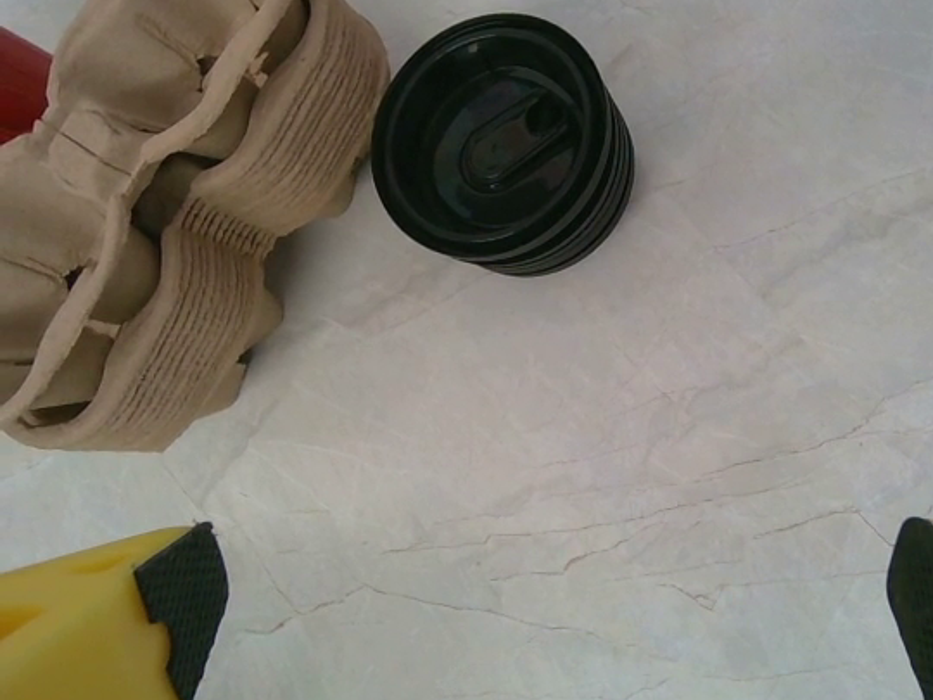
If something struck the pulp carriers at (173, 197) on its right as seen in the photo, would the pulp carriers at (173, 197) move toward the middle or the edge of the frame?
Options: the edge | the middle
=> the edge
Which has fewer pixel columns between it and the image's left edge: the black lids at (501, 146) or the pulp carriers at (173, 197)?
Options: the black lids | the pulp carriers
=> the pulp carriers
